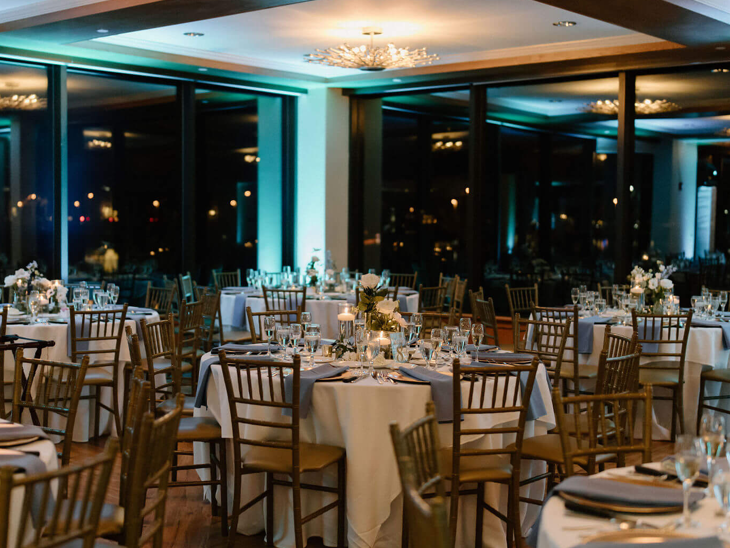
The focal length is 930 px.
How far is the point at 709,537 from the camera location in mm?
2435

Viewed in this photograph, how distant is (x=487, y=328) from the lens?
34.1ft

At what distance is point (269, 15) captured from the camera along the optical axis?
28.7 feet

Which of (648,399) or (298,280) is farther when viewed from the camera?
(298,280)

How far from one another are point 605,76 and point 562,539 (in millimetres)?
9058

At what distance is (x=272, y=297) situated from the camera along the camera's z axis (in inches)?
386

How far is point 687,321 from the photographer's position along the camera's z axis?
23.6ft

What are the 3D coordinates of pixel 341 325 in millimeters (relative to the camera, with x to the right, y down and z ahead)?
(-145, 318, 5760)

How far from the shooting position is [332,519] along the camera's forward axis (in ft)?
16.4

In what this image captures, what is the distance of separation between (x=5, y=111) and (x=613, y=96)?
22.6ft

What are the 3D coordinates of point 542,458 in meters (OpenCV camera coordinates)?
(0.91, 0.94, 4.78)

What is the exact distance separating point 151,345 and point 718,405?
488cm

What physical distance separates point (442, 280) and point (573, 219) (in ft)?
5.76

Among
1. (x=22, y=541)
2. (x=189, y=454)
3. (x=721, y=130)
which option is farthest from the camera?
(x=721, y=130)

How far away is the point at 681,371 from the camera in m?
7.23

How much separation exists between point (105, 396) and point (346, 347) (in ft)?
9.21

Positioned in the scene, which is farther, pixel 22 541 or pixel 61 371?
pixel 61 371

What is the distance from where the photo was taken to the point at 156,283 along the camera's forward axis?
1127 centimetres

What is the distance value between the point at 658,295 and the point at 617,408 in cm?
434

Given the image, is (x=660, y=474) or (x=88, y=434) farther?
(x=88, y=434)

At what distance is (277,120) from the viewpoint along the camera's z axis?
12.7 m

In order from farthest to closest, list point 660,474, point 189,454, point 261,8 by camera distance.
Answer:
point 261,8
point 189,454
point 660,474

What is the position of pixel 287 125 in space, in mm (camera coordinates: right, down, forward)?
(-1069, -2050, 12736)
